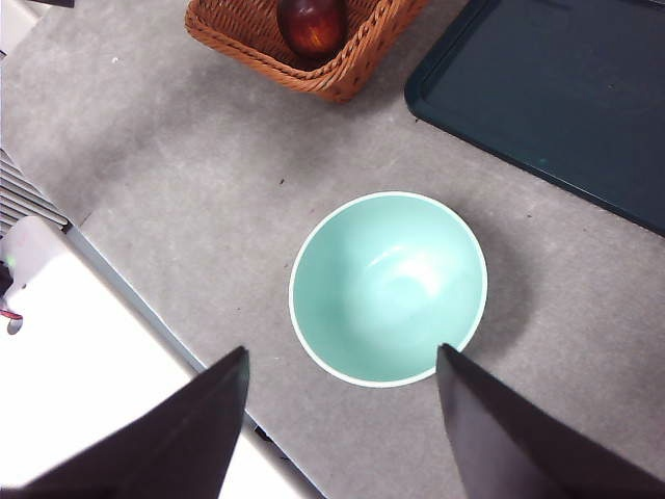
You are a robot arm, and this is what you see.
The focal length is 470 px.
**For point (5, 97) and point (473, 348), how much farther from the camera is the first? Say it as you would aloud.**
twenty-nine centimetres

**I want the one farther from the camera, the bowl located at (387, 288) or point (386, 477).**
the bowl located at (387, 288)

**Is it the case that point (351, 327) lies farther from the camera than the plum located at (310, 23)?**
no

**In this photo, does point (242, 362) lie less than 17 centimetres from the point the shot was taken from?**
yes

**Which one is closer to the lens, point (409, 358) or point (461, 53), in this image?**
point (409, 358)

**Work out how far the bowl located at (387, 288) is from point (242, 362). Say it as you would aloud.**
twenty-three centimetres

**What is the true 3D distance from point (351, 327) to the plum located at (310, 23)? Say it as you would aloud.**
twenty-four centimetres

